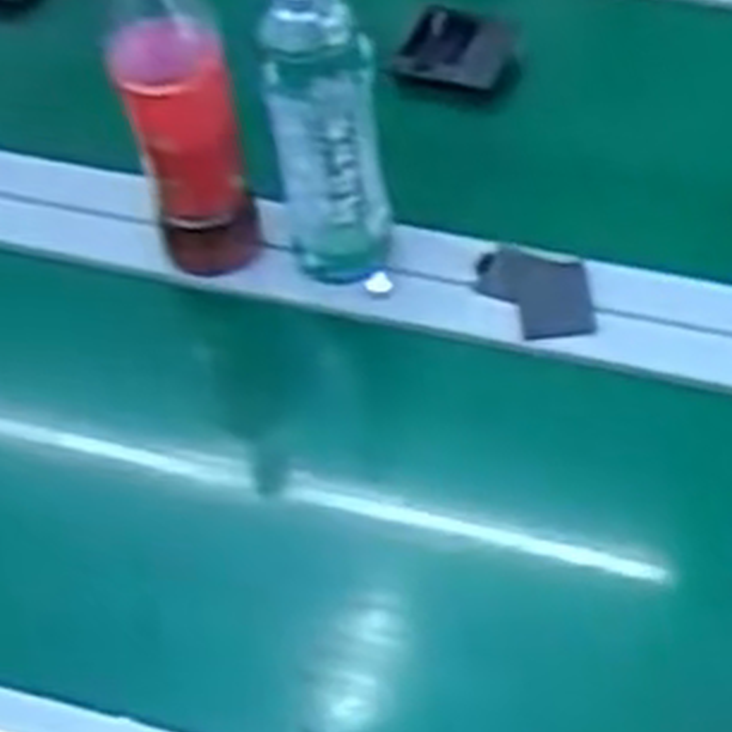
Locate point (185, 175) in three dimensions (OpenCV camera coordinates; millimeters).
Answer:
(-113, -119, 981)

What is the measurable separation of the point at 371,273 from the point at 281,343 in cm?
10.4

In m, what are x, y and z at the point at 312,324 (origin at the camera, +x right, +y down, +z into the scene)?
(-0.035, -0.027, 1.020)

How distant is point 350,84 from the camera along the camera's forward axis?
904 millimetres

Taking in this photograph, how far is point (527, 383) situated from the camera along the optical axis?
1022 millimetres

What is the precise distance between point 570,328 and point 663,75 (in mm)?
390

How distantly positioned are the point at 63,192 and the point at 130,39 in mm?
174

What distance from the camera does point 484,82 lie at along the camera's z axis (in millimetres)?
1140

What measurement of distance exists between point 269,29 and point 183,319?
274mm

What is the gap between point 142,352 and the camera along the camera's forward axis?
47.34 inches

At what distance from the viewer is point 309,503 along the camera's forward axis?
1894 mm

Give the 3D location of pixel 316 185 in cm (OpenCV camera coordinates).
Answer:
(-2.9, -11.0, 94.7)

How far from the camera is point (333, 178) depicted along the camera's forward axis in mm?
938

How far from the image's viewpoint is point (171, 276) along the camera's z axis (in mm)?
1033

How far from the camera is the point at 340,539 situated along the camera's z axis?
1909 millimetres

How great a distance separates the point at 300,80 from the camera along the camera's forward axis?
0.896 metres
